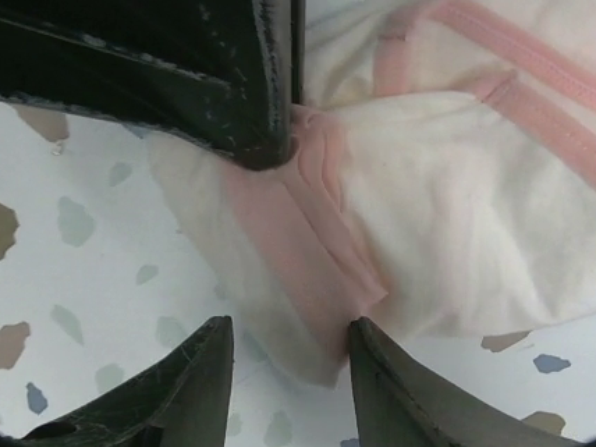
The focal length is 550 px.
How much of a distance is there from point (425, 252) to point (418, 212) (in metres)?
0.011

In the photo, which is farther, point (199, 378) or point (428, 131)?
point (428, 131)

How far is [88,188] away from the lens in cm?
16.0

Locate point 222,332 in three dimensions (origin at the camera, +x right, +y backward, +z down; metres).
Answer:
(-0.018, -0.127, 0.026)

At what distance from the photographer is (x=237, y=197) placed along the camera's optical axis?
149 millimetres

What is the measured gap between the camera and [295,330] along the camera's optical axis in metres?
0.153

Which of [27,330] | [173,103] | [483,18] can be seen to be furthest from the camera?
[27,330]

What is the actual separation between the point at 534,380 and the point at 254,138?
0.399 feet

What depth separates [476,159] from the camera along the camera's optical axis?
14.3 centimetres

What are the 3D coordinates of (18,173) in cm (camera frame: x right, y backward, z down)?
(-8.1, -15.9, -1.4)

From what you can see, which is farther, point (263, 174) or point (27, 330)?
point (27, 330)

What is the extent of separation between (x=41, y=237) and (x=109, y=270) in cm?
2.2

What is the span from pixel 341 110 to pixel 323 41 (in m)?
0.019

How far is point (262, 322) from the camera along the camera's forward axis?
15.7 cm

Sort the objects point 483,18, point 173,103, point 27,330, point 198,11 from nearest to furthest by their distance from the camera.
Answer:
1. point 198,11
2. point 173,103
3. point 483,18
4. point 27,330

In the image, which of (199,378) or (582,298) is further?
(582,298)

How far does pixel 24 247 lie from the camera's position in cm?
16.5

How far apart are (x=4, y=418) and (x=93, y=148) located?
0.335 ft

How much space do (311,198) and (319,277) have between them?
2.1cm

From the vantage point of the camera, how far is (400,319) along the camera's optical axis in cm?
15.2

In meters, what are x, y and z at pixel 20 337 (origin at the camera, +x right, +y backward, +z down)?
(-0.090, -0.174, 0.037)

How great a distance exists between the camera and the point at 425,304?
149 mm

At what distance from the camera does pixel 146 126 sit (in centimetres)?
12.0
